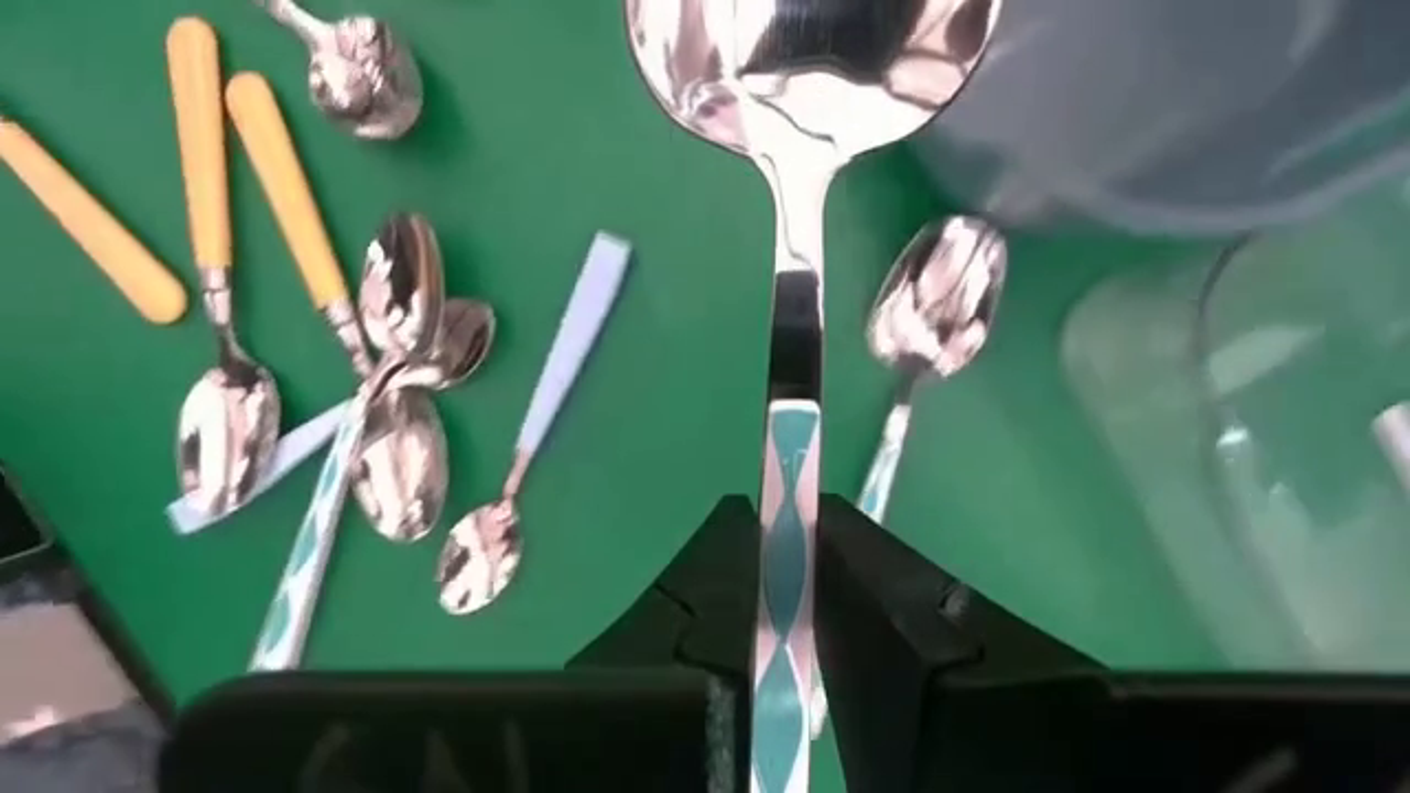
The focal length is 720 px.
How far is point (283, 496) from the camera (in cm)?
29.1
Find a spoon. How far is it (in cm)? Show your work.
Pixel: (228, 430)
Endpoints: (219, 64), (231, 506)
Size in the image = √((231 - 219)² + (506 - 64)²) = 442 px
Physical size ≈ 17.2 cm
Depth = focal length × physical size / size in the image = 720 × 17.2 / 442 = 28.0 cm
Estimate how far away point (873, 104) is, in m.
0.11
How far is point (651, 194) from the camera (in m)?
0.27
